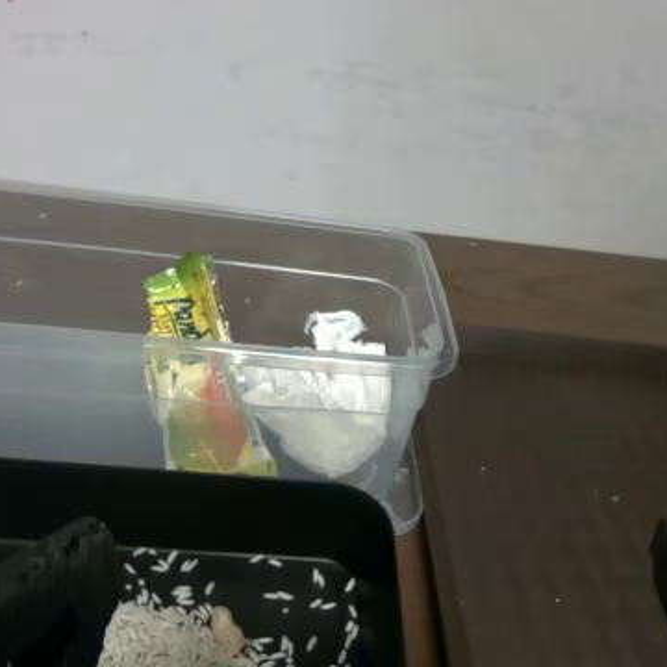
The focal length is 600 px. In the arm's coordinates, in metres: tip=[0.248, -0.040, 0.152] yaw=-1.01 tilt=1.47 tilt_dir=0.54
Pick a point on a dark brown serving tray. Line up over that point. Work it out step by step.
Dark brown serving tray: pixel (590, 438)
Spot straight below the gripper: below the image
Gap right in the image ≈ 0.165 m
Gap up in the image ≈ 0.227 m
Image right, in the arm's axes = (cos(yaw), sin(yaw)) = (cos(-1.01), sin(-1.01)) = (0.532, -0.847)
Image up, in the arm's axes = (-sin(yaw), cos(yaw)) = (0.847, 0.532)
Move = gap right × image right + gap up × image up = 0.165 × (0.532, -0.847) + 0.227 × (0.847, 0.532) = (0.280, -0.019) m
Goal = tip + move = (0.248, -0.040) + (0.280, -0.019) = (0.528, -0.059) m
Length of the move = √(0.280² + (-0.019)²) = 0.281 m
Lined up already (within 0.02 m)? 0.281 ≥ 0.02, so no
